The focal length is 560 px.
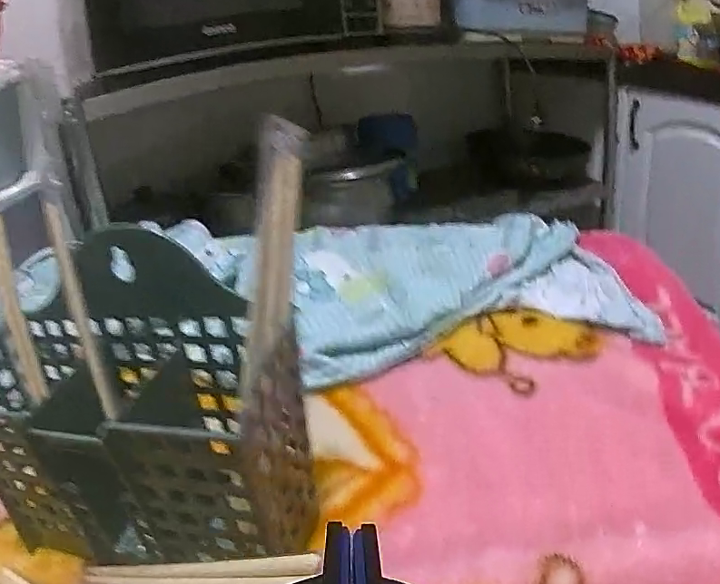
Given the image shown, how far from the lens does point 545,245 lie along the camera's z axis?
55.3 cm

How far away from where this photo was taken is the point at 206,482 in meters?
0.200

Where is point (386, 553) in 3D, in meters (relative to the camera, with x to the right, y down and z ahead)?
(0.014, 0.128, 0.253)

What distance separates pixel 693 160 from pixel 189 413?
4.167ft

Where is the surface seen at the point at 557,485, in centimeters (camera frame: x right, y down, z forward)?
(11.1, 10.4, 28.2)

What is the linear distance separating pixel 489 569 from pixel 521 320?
0.809 feet

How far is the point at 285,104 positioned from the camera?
3.964ft

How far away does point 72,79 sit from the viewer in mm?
799

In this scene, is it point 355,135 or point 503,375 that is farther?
point 355,135

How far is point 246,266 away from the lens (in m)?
0.505

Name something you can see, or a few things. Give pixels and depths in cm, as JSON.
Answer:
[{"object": "green basket", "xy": [173, 443], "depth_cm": 19.3}, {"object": "blanket", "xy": [582, 443], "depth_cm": 31.1}]

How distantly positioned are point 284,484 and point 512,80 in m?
1.515

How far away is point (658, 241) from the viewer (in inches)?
50.10

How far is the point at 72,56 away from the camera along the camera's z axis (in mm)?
826

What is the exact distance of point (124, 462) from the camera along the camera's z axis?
204 mm

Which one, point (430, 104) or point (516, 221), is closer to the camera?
point (516, 221)

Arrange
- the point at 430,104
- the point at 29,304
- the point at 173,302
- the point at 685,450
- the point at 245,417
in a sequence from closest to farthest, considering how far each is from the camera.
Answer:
the point at 245,417
the point at 173,302
the point at 685,450
the point at 29,304
the point at 430,104

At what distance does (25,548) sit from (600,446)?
13.97 inches
